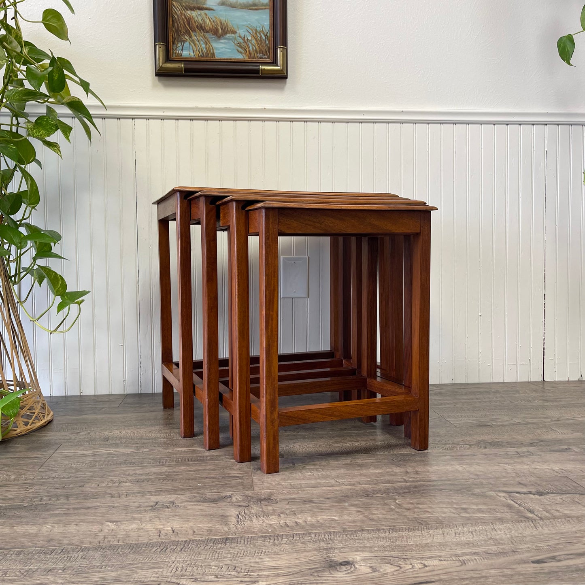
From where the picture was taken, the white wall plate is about 2.23 meters away.
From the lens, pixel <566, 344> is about 2.34 meters away.
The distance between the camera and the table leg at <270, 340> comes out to 1.56 meters.
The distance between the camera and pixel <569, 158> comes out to 2.32 meters.
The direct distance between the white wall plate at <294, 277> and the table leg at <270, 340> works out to 0.68 meters.
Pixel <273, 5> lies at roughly 2.15 meters from the camera.
